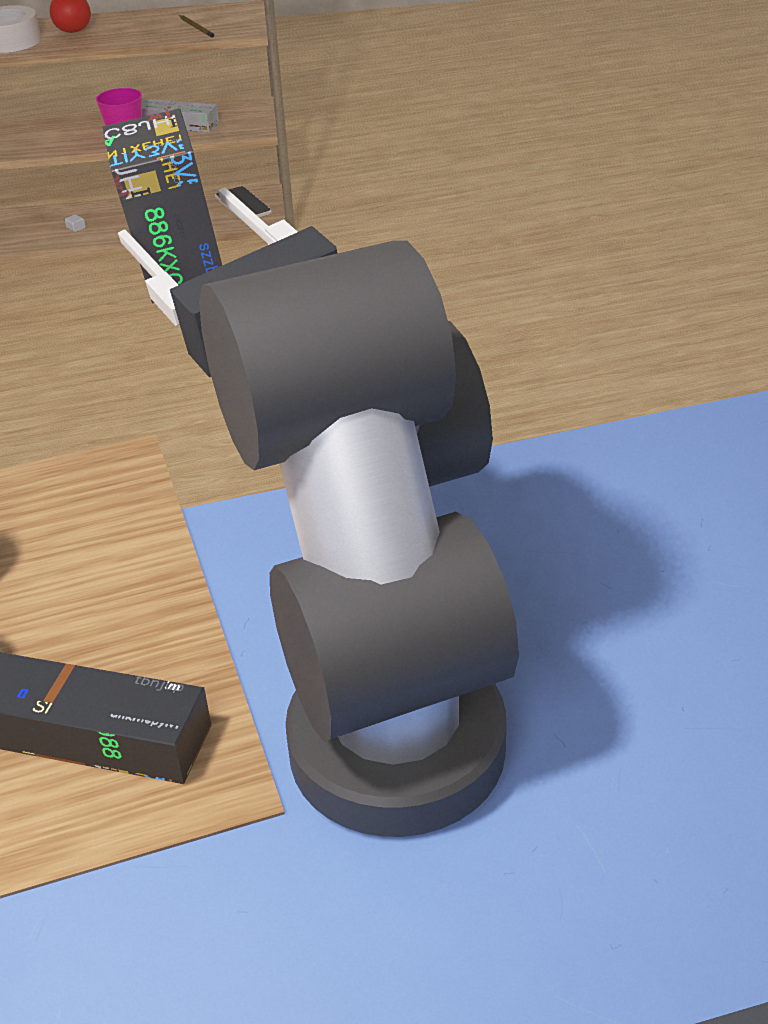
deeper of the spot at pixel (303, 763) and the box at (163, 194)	The box at (163, 194).
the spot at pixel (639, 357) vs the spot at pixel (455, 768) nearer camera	The spot at pixel (455, 768).
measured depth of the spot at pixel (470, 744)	0.743 m.
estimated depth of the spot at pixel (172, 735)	0.752 m.
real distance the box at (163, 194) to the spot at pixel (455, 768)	0.495 m.
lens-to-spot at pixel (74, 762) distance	0.784 m.
